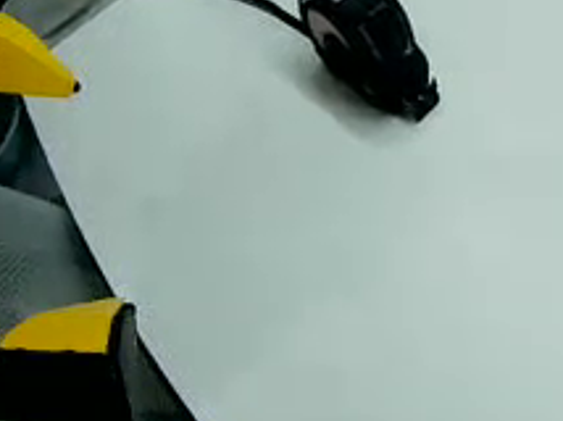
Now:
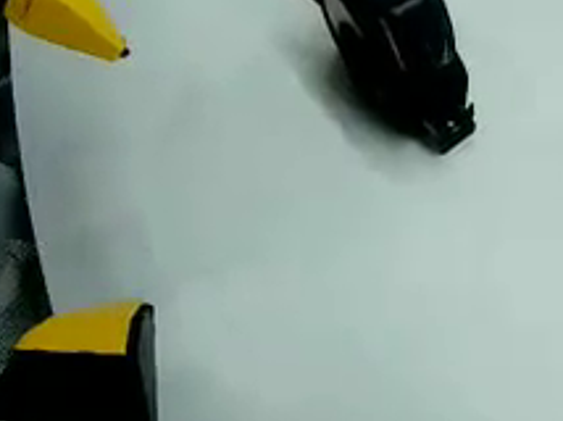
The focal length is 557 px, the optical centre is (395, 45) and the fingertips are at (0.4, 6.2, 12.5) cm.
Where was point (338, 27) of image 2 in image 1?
[322, 39]
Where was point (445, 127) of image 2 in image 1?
[417, 101]
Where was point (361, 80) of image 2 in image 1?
[347, 77]
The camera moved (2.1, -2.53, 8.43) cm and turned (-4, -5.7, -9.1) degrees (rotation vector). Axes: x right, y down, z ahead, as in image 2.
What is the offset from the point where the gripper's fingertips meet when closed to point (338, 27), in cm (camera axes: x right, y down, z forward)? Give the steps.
In image 1: (322, 39)
Lens distortion: small
With the camera's turn undone = (322, 39) rotated by (4, 5.7, 9.1) degrees = (382, -7)
Parallax in x = 382 - 338 = 44 px
Pixels from centre = 382 - 395 = -13 px
Depth = (focal length * move right - pixels from centre * move ahead) / parallax = (557 * 2.1 - (-13) * 8.43) / 44 = (1169.7 - (-109.59)) / 44 = 1279.29 / 44 = 29.1 cm
Right of the camera = (x - centre x) * depth / focal length = (338 - 395) * 29.1 / 557 = -3.0 cm
Down from the camera = (y - centre y) * depth / focal length = (27 - 45) * 29.1 / 557 = -0.9 cm
Offset = (right, down, depth) - fingertips = (-3.0, -0.9, 29.1) - (0.4, 6.2, 12.5) = (-3.4, -7.1, 16.6) cm
Between the fingers? no
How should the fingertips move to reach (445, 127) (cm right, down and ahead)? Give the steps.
In image 1: (417, 101)
Lens distortion: small
With the camera's turn undone = (417, 101) rotated by (4, 5.7, 9.1) degrees = (466, 70)
Parallax in y = 70 - 127 = -57 px
Pixels from centre = 70 - 45 = 25 px
Depth = (focal length * move down - pixels from centre * move ahead) / parallax = (557 * (-2.53) - 25 * 8.43) / (-57) = (-1409.21 - 210.75) / (-57) = -1619.96 / (-57) = 28.4 cm
Right of the camera = (x - centre x) * depth / focal length = (445 - 395) * 28.4 / 557 = 2.5 cm
Down from the camera = (y - centre y) * depth / focal length = (127 - 45) * 28.4 / 557 = 4.2 cm
Offset = (right, down, depth) - fingertips = (2.5, 4.2, 28.4) - (0.4, 6.2, 12.5) = (2.1, -2.0, 15.9) cm
Between the fingers? no
